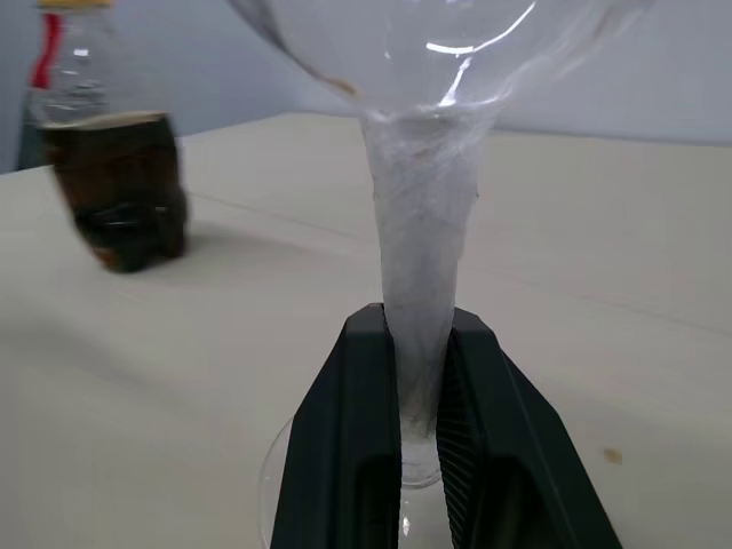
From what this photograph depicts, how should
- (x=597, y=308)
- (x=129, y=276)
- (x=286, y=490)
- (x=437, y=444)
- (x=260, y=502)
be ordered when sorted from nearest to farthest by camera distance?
(x=286, y=490) < (x=437, y=444) < (x=260, y=502) < (x=597, y=308) < (x=129, y=276)

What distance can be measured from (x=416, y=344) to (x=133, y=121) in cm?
25.9

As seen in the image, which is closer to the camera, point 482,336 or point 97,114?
point 482,336

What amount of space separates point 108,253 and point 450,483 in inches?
10.92

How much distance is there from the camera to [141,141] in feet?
0.883

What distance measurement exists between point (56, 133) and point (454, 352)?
10.76 inches

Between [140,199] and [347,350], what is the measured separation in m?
0.256

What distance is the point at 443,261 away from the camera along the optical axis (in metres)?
0.070

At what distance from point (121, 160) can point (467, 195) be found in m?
0.258

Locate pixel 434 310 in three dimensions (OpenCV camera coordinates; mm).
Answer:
(12, 6, 73)

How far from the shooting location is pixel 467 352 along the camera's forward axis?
71 millimetres

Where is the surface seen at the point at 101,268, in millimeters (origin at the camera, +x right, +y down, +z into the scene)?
(-182, -4, 312)

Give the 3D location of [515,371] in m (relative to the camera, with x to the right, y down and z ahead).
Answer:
(0.024, 0.015, 0.070)

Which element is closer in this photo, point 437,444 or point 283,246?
point 437,444

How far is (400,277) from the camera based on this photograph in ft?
0.236

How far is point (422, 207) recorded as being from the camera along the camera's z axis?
0.216 feet

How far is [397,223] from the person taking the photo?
69 millimetres

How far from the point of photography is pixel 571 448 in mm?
62

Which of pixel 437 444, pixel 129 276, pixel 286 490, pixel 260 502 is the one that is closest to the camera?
pixel 286 490

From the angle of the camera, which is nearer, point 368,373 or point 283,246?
point 368,373

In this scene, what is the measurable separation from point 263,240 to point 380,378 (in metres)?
0.284

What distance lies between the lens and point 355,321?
0.251ft

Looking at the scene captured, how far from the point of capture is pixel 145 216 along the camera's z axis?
0.285 metres
